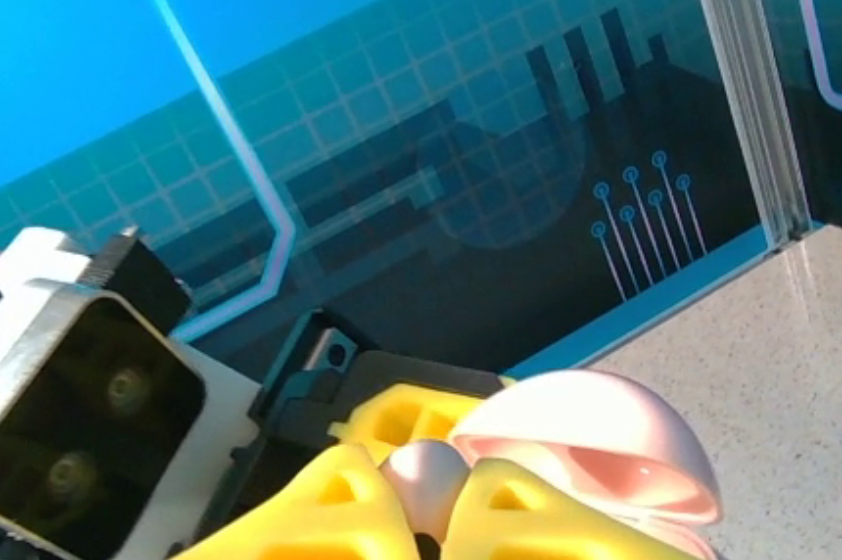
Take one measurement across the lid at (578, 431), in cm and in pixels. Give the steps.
Real size ~ 4.4 cm
Endpoints: (488, 398), (716, 482)
Apparent size = sqrt((716 - 488)**2 + (482 - 398)**2) = 243 px
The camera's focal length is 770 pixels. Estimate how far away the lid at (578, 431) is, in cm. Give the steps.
Distance from the camera = focal length * real size / apparent size = 770 * 4.4 / 243 = 13.9 cm
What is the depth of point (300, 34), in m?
0.678
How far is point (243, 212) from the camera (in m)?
0.710
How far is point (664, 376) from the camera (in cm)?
71.8
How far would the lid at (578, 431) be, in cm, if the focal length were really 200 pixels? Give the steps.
Distance from the camera = focal length * real size / apparent size = 200 * 4.4 / 243 = 3.6 cm
